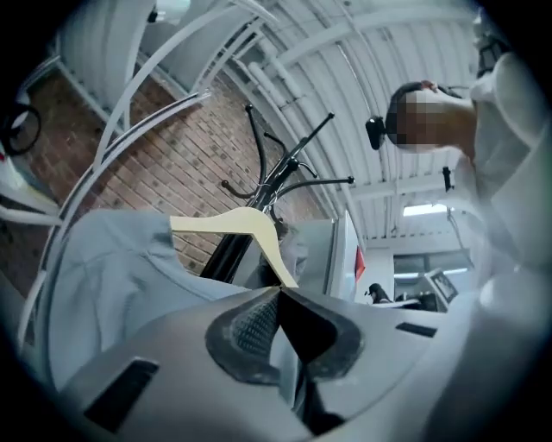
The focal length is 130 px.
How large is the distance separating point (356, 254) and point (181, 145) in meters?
1.105

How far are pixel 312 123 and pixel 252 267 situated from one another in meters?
1.300

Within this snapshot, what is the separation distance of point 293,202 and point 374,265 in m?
2.743

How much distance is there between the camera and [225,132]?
79.6cm

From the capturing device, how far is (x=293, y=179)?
56.09 inches

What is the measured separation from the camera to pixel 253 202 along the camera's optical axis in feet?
0.988

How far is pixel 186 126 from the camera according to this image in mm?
583

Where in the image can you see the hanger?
[234, 227]

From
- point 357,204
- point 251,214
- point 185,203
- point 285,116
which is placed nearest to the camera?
point 251,214

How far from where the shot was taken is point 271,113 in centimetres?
112.1

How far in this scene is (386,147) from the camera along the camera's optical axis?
121.4 centimetres

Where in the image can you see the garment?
(113, 268)

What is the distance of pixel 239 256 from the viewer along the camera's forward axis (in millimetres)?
256

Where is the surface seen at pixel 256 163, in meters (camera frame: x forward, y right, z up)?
(1.008, -0.175, 0.491)

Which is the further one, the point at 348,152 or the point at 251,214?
the point at 348,152

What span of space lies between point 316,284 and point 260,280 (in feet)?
0.692

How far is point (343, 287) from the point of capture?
37.5 centimetres

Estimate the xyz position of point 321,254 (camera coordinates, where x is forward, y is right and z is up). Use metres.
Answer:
(0.469, 0.162, -0.116)

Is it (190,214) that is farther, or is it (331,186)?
(331,186)
